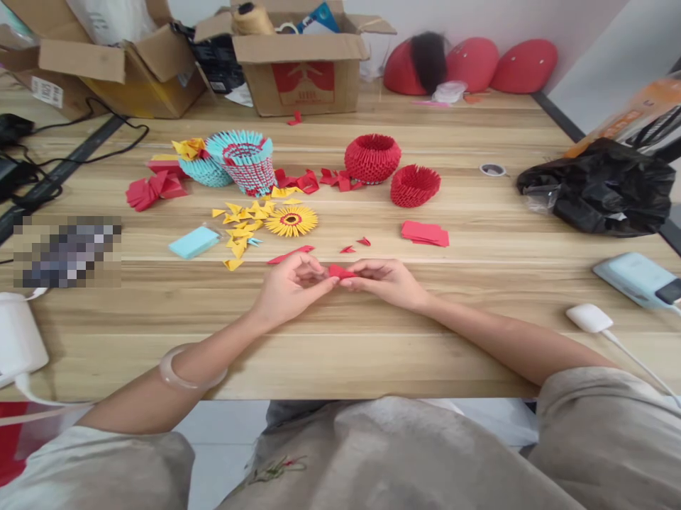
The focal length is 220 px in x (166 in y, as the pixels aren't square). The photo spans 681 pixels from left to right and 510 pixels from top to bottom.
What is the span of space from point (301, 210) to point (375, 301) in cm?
24.3

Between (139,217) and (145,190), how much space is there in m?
0.066

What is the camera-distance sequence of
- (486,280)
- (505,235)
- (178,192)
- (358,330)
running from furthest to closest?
(178,192), (505,235), (486,280), (358,330)

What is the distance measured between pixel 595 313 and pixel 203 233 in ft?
1.972

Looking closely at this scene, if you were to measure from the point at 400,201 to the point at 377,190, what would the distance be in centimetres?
7.5

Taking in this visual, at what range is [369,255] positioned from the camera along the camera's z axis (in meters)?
0.365

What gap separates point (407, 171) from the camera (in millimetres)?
385

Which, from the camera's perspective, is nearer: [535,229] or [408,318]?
[408,318]

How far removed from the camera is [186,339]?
30.5cm

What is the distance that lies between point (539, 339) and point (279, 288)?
0.294 meters

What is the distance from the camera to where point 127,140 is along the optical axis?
1.692ft

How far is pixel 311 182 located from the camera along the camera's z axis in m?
0.435

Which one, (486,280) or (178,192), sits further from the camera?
(178,192)

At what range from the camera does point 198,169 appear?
39.9cm

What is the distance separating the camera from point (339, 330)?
292 mm

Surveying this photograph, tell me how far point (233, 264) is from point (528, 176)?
0.601m

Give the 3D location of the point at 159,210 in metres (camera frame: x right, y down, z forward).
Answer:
(-0.325, -0.106, 0.418)

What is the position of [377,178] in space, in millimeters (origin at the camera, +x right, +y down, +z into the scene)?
(74, -196, 429)

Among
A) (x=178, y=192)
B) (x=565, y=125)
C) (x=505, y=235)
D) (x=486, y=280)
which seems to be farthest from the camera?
(x=565, y=125)

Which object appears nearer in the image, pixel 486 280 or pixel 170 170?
pixel 486 280

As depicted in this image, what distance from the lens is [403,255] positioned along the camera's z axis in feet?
1.184

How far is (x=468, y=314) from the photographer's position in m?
0.253

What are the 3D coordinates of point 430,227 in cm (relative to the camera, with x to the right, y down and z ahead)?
(16.1, -6.4, 38.6)
